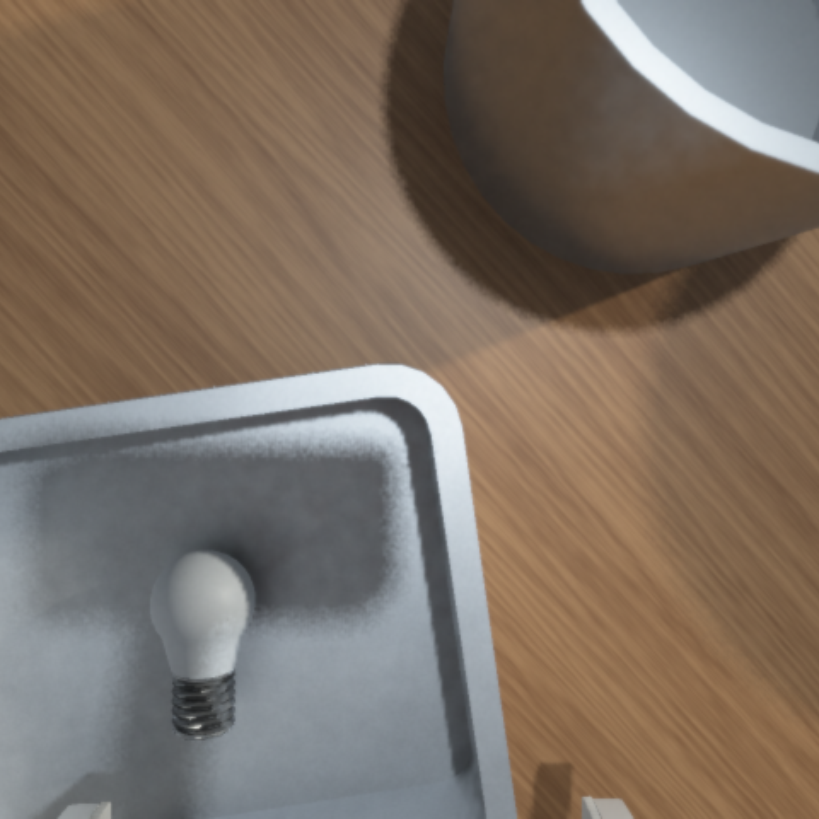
Distance from the fingertips to the tray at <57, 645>: 80 millimeters.
Distance from the fingertips to the point at <132, 244>: 134 millimeters.
Distance from the fingertips to the bulb: 47 millimeters.
Distance from the fingertips to the point at <304, 318>: 108 millimeters.
Distance from the fingertips to the point at <715, 708>: 95 millimeters.
